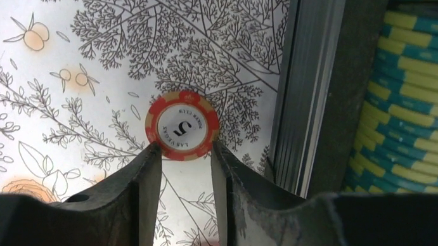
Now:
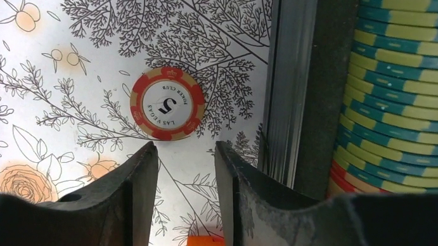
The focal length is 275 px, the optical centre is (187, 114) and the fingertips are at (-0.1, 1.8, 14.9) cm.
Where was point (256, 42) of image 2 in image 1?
[265, 70]
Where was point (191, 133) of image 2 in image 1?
[203, 155]
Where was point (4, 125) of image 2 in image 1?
[9, 141]
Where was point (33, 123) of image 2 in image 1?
[39, 140]
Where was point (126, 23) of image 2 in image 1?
[136, 46]
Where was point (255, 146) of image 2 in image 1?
[260, 168]
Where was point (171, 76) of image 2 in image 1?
[188, 100]
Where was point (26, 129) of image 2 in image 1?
[33, 145]
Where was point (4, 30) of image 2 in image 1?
[11, 48]
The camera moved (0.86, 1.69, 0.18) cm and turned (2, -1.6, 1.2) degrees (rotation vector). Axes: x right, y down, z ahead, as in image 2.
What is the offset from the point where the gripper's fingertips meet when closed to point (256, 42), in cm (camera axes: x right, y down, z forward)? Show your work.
Match in image 1: (265, 70)
Lens distortion: small
Corrected for the turn = (265, 70) rotated by (-2, 1.6, -1.2) degrees = (272, 78)
Disparity in y = 78 - 42 = 36 px
Pixels from centre = 78 - 114 = -36 px
Depth = (focal length × move down - pixels from centre × move ahead) / disparity = (275 × 1.69 - (-36) × 0.18) / 36 = (464.75 - (-6.48)) / 36 = 471.23 / 36 = 13.1 cm
Right of the camera = (x - centre x) × depth / focal length = (256 - 187) × 13.1 / 275 = 3.3 cm
Down from the camera = (y - centre y) × depth / focal length = (42 - 114) × 13.1 / 275 = -3.4 cm
From the fingertips = (right, down, depth) - fingertips = (3.3, -3.4, 13.1) - (-0.1, 1.8, 14.9) = (3.4, -5.2, -1.8) cm
Is that point where the fingertips would close? no
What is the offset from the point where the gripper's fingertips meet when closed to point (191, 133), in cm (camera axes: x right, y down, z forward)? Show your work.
Match in image 1: (203, 155)
Lens distortion: small
Corrected for the turn = (203, 155) rotated by (-2, 1.6, -1.2) degrees = (212, 165)
Disparity in y = 165 - 133 = 32 px
Pixels from centre = 165 - 114 = 51 px
Depth = (focal length × move down - pixels from centre × move ahead) / disparity = (275 × 1.69 - 51 × 0.18) / 32 = (464.75 - 9.18) / 32 = 455.57 / 32 = 14.2 cm
Right of the camera = (x - centre x) × depth / focal length = (191 - 187) × 14.2 / 275 = 0.2 cm
Down from the camera = (y - centre y) × depth / focal length = (133 - 114) × 14.2 / 275 = 1.0 cm
From the fingertips = (right, down, depth) - fingertips = (0.2, 1.0, 14.2) - (-0.1, 1.8, 14.9) = (0.3, -0.8, -0.7) cm
Is that point where the fingertips would close? maybe
